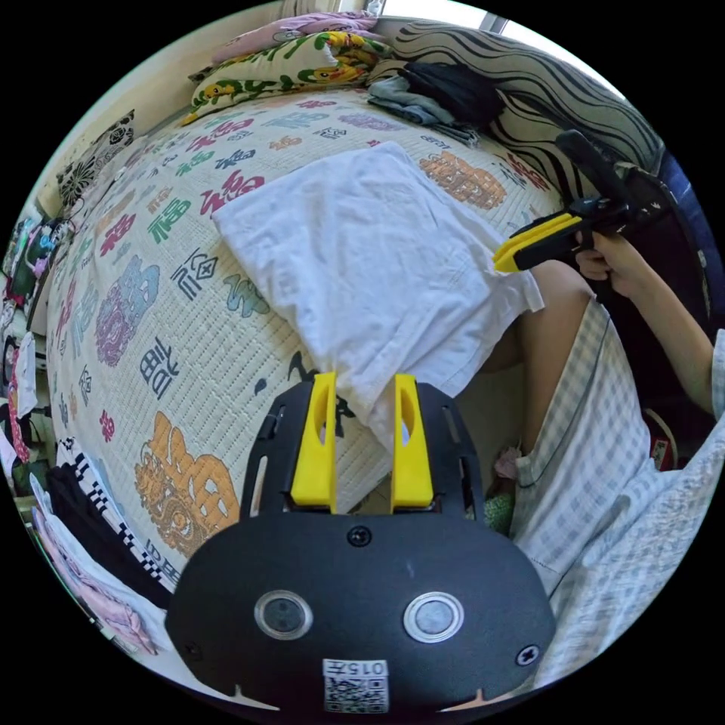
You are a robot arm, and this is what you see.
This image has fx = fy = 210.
What distance separates point x=368, y=343 from the camera?
Options: 493 millimetres | 226 millimetres | 104 millimetres | 1076 millimetres
Answer: 226 millimetres
I want to know how far point x=390, y=202 is from the camera.
Options: 259 millimetres | 475 millimetres
Answer: 259 millimetres
Could you estimate how far point x=334, y=342 is from the camera?
Options: 224 millimetres | 31 millimetres | 116 millimetres | 60 millimetres
Answer: 224 millimetres
